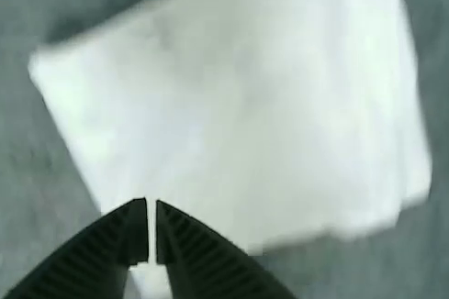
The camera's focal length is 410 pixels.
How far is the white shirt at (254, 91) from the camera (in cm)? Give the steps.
Physical span ~ 19.1 cm
Endpoints: (56, 124), (417, 65)
Span in the image = sqrt((417 - 56)**2 + (124 - 65)**2) = 366 px
Distance from the camera = focal length * physical span / span in the image = 410 * 19.1 / 366 = 21.4 cm
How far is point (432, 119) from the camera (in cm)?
22.0
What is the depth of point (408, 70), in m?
0.215
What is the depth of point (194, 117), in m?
0.220
